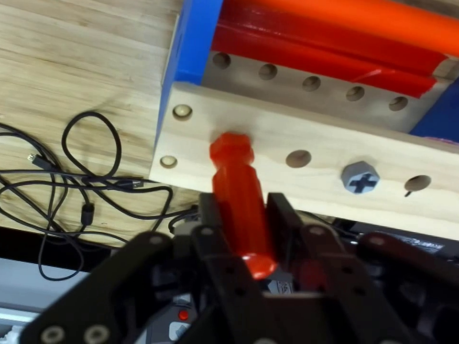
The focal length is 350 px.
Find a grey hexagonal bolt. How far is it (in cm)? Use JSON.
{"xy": [360, 176], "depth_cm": 21.1}
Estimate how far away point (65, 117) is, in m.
0.34
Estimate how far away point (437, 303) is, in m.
0.10
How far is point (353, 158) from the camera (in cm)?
21.1
